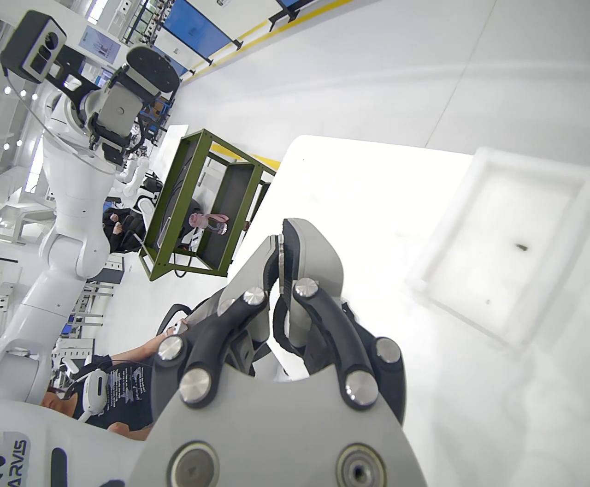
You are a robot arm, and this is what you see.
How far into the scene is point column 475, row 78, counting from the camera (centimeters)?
93.0 centimeters.
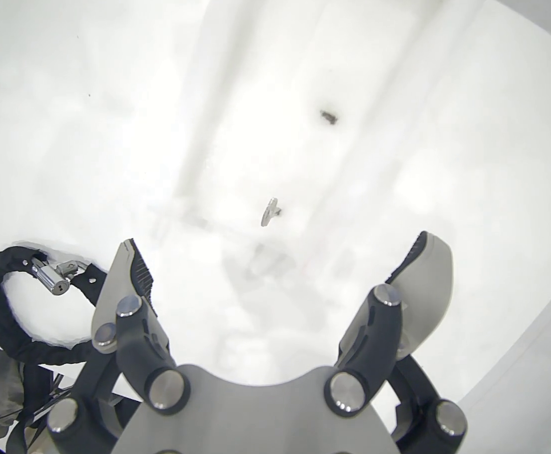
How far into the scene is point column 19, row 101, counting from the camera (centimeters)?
20.7 centimeters.
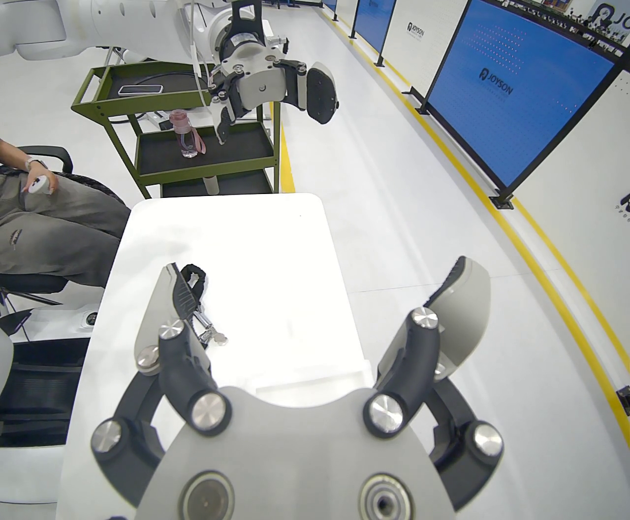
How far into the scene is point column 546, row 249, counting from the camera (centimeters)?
158.3 centimeters.
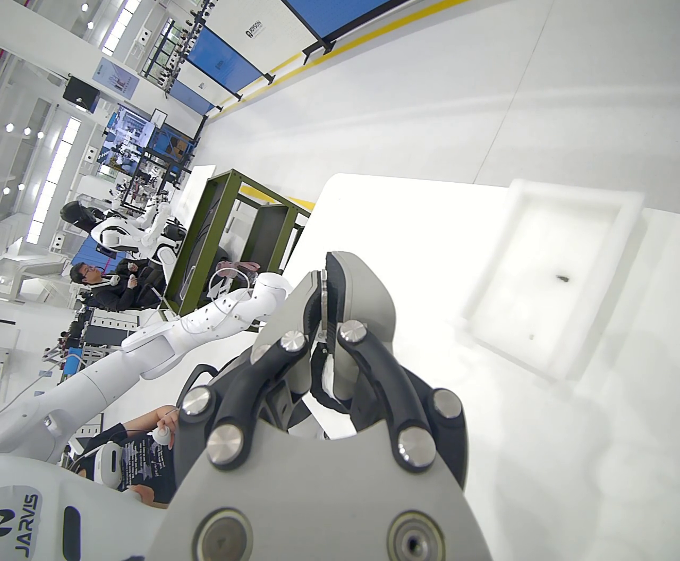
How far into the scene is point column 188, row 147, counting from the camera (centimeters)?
504.6 centimeters.
